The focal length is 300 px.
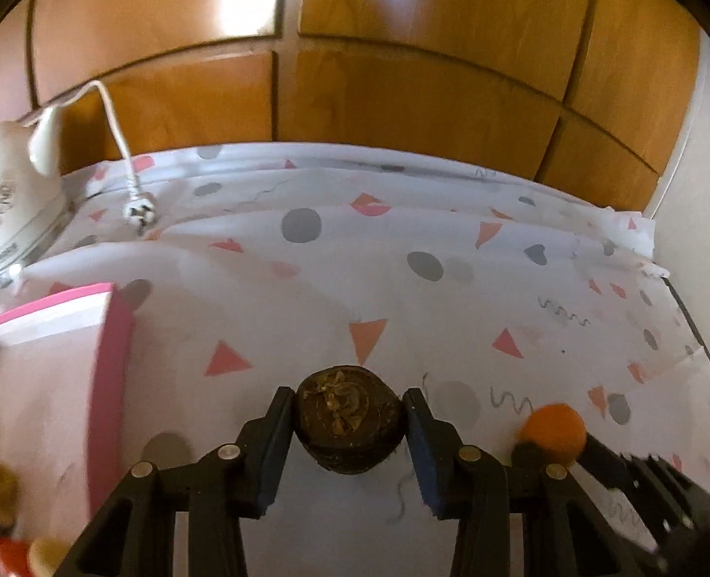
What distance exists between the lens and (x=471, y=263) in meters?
0.245

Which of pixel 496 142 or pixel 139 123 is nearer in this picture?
pixel 139 123

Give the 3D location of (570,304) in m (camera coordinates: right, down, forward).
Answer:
(0.208, 0.010, 0.235)

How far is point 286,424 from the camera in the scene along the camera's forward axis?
95 mm

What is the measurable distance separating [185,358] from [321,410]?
0.306 feet

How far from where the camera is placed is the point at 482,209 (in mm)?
311

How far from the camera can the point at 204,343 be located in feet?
0.505

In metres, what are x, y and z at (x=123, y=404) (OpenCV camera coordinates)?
(-0.124, 0.059, 0.116)

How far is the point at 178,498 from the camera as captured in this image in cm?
5.6

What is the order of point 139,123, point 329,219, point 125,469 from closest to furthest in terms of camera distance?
point 125,469
point 329,219
point 139,123

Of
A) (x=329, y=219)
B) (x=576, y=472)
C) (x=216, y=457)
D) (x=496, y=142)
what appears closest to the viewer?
(x=216, y=457)

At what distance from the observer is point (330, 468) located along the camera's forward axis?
10.0cm

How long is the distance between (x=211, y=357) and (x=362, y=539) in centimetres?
12.1

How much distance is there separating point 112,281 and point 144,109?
0.247 metres

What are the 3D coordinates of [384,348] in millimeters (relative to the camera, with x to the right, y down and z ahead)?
(17, 35, 174)

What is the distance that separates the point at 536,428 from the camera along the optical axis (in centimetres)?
12.4

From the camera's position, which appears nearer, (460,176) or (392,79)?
(392,79)

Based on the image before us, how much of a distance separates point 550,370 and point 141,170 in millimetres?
447

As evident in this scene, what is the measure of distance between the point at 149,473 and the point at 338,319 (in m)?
0.138

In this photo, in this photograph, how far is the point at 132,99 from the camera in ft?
0.780

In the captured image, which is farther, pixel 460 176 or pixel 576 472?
pixel 460 176

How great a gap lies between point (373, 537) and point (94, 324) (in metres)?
0.203

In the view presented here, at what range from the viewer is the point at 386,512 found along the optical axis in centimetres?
10.7
